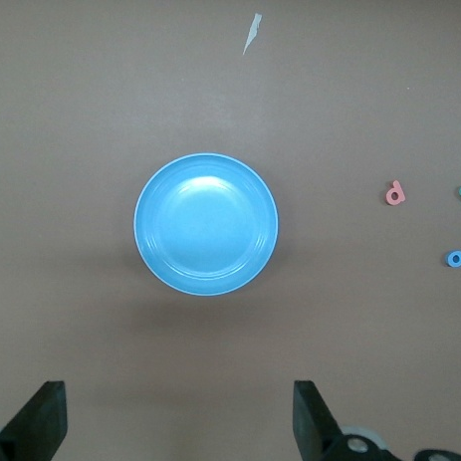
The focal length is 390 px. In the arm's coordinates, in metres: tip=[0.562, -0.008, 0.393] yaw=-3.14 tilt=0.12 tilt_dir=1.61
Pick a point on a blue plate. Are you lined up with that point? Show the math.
Blue plate: at (206, 226)
Going straight down, the gripper lands at: (196, 230)
Error right in the picture ≈ 0.014 m
Error up in the picture ≈ 0.006 m
Picture right, in the arm's axes = (cos(yaw), sin(yaw)) = (cos(-3.14), sin(-3.14)) = (-1.000, -0.002)
Picture up, in the arm's axes = (-sin(yaw), cos(yaw)) = (0.002, -1.000)
Move = error right × picture right + error up × picture up = 0.014 × (-1.000, -0.002) + 0.006 × (0.002, -1.000) = (-0.014, -0.006) m
Goal = tip + move = (0.562, -0.008) + (-0.014, -0.006) = (0.548, -0.014) m
Distance to move = √((-0.014)² + (-0.006)²) = 0.015 m
Lined up (within 0.02 m)? 0.015 < 0.02, so yes
